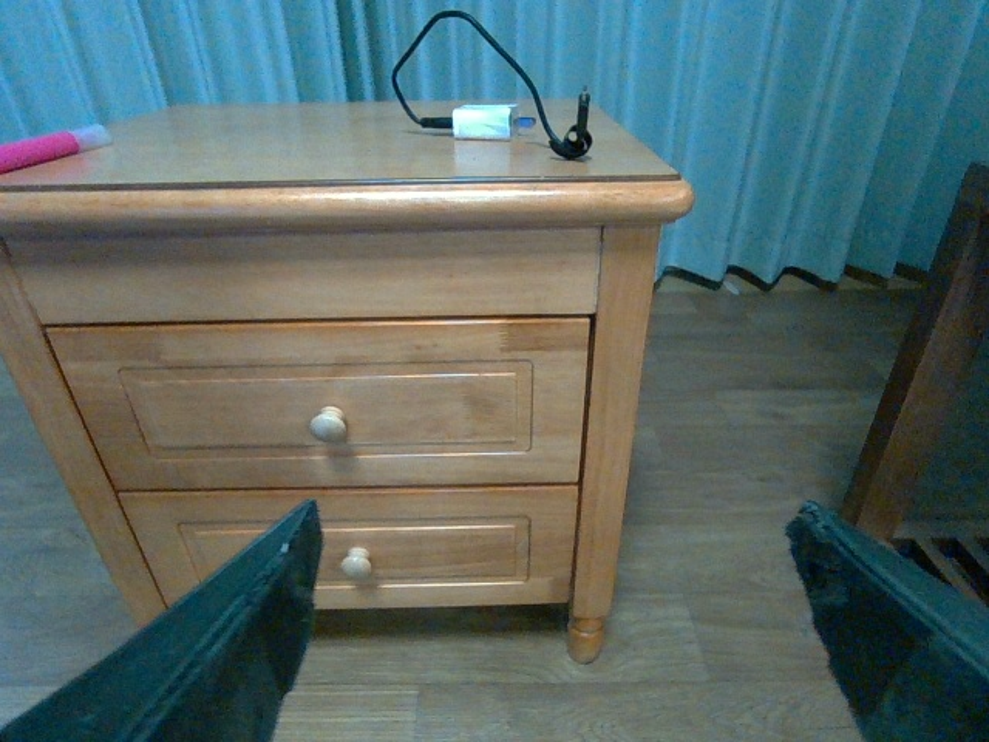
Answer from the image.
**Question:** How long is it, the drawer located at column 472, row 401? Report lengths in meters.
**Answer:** Roughly 0.380 meters.

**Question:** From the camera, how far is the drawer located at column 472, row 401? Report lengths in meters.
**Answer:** Close to 0.467 meters.

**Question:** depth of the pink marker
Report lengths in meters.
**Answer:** The pink marker sits about 0.426 meters away.

